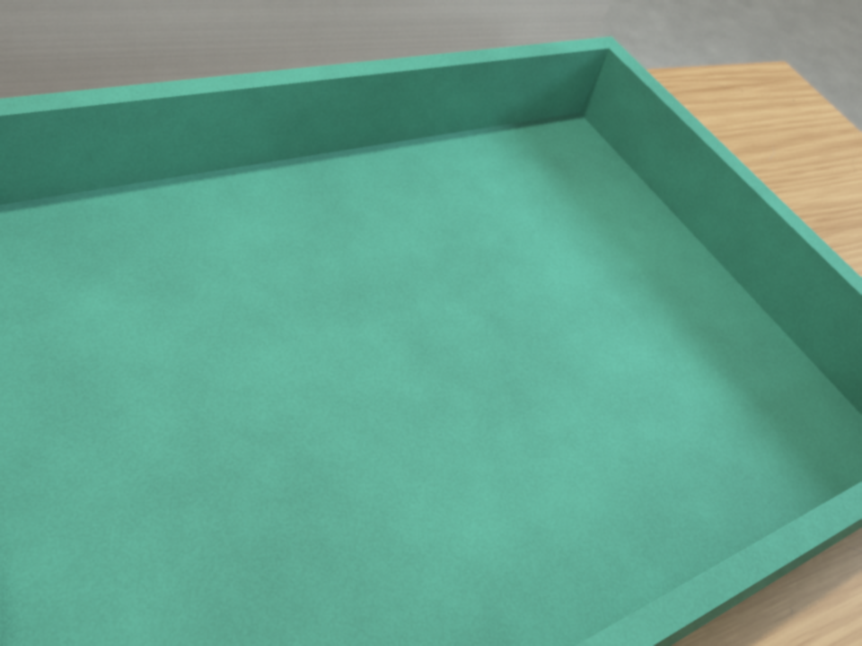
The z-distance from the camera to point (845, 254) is 31 centimetres.
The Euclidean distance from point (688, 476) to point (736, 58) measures 212 centimetres.
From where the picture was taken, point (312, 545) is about 18 centimetres away.
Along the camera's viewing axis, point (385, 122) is 27 centimetres out.
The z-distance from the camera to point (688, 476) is 22 centimetres.
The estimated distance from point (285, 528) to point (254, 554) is 1 centimetre.
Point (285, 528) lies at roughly 18 centimetres from the camera.
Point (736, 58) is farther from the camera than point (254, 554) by 192 centimetres.
